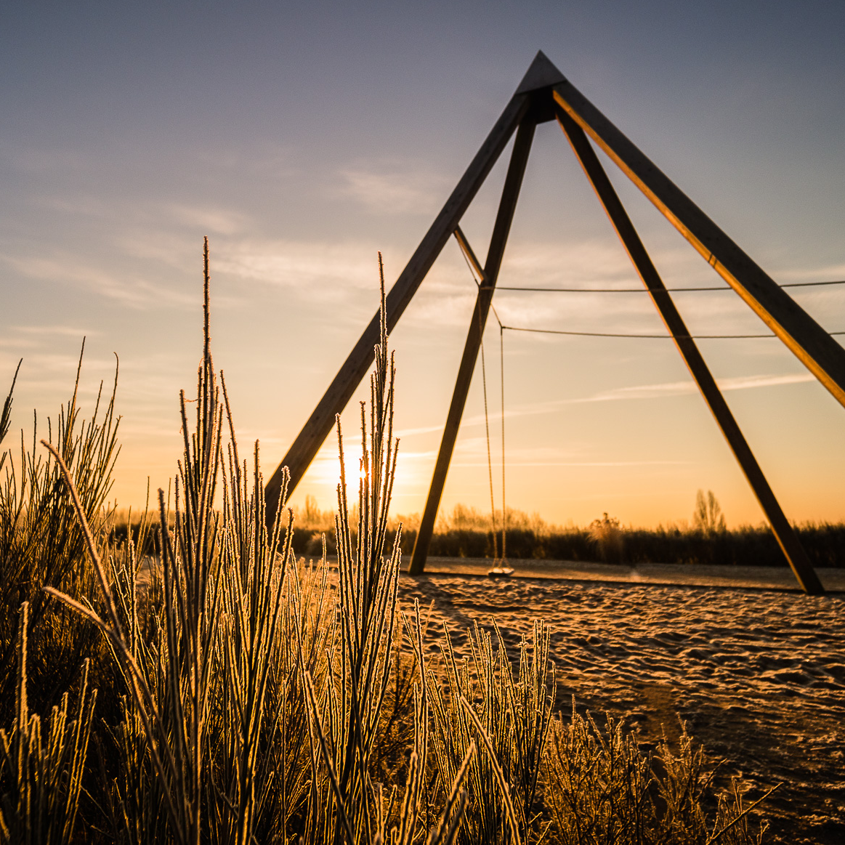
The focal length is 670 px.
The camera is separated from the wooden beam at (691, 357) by four hundred fifty-six centimetres.
